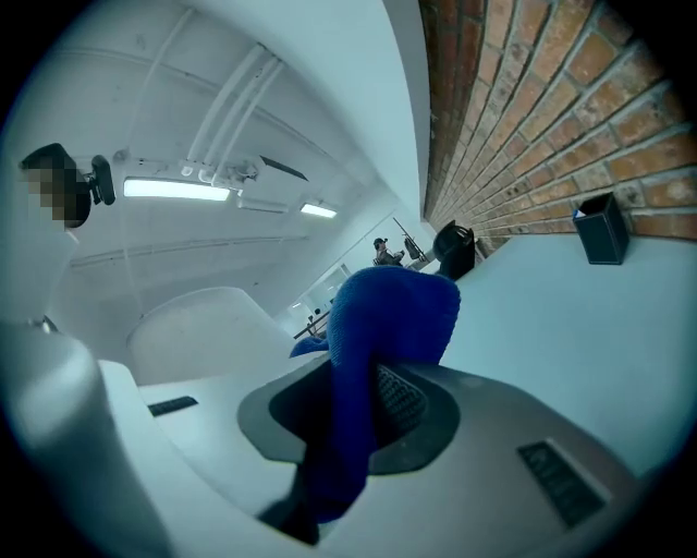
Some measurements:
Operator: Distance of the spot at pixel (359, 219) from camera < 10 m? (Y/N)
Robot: Y
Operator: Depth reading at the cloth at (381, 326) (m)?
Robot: 0.09
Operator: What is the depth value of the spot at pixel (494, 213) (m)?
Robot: 0.72
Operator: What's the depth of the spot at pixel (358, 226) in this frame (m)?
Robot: 4.78
